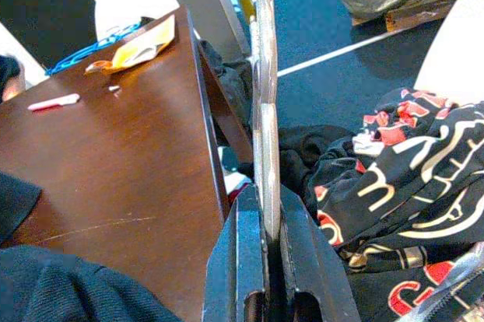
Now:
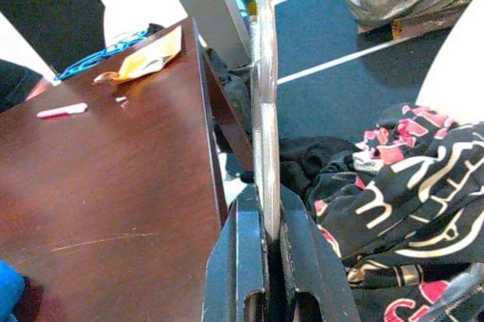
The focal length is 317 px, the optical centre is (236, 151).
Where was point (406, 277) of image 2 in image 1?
[410, 259]
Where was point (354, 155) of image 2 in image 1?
[354, 139]
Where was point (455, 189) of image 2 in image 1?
[458, 168]
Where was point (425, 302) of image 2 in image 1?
[429, 283]
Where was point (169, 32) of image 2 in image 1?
[162, 21]
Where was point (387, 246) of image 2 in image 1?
[390, 229]
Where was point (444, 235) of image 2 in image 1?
[448, 215]
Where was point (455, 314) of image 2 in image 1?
[461, 295]
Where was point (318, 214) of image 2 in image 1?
[319, 199]
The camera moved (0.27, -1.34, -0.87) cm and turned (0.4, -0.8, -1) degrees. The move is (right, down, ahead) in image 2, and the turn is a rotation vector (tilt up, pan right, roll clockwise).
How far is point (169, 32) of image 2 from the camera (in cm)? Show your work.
Match in image 1: (162, 21)
Lens distortion: small
Corrected for the turn = (162, 21) rotated by (-0.4, 0.8, 1) degrees = (169, 23)
Disparity in y = 23 - 32 = -9 px, too small to triangulate
Depth by eye ≈ 61.2 cm
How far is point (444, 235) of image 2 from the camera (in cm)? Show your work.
Match in image 1: (448, 215)
Lens distortion: small
Corrected for the turn = (448, 215) rotated by (-0.4, 0.8, 1) degrees = (454, 222)
Disparity in y = 222 - 235 = -13 px
Pixels from centre = 222 - 151 = 71 px
Depth = (focal length × move down - pixels from centre × move ahead) / disparity = (317 × (-1.34) - 71 × (-0.87)) / (-13) = (-424.78 - (-61.77)) / (-13) = -363.01 / (-13) = 27.9 cm
